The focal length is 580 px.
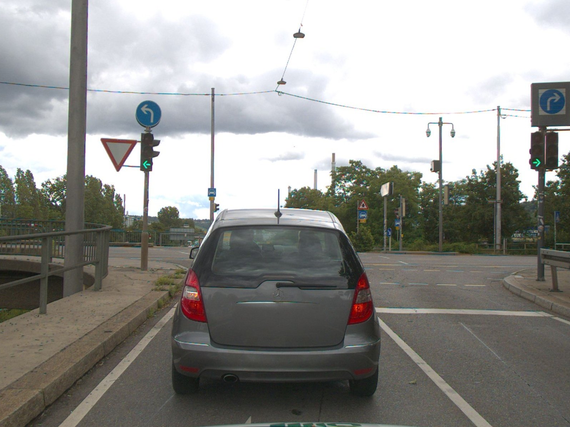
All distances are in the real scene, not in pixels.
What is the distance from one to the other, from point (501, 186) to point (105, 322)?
45609 millimetres

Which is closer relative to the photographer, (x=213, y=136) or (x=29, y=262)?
(x=29, y=262)

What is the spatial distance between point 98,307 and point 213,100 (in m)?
38.3

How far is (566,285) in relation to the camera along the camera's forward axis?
12.7 m

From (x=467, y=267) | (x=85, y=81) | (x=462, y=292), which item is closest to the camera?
(x=85, y=81)

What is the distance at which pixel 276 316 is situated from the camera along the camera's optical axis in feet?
14.3

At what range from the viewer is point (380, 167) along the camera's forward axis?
59.7m

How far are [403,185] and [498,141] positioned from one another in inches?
374

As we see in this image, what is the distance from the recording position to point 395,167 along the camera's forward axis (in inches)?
2358

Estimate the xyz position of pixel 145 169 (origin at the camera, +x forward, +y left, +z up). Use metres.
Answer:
(13.44, 3.25, 0.97)

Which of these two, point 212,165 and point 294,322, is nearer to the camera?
point 294,322

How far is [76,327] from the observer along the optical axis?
6.65 meters

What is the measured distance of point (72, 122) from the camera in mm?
9936

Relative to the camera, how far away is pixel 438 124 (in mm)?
27913

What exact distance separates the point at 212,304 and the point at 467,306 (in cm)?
698

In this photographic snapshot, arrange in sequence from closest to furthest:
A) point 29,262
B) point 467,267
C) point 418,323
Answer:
point 418,323 < point 29,262 < point 467,267

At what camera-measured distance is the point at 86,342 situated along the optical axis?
5960 mm

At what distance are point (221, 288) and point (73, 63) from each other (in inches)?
278

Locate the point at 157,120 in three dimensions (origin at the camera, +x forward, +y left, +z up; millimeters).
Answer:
(13715, 3030, 2108)

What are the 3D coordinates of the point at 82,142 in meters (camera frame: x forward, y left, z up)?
(9.94, 3.51, 1.17)

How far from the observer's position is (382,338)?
448 cm

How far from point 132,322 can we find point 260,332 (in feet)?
10.8

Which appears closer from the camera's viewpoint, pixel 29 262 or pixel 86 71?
pixel 86 71
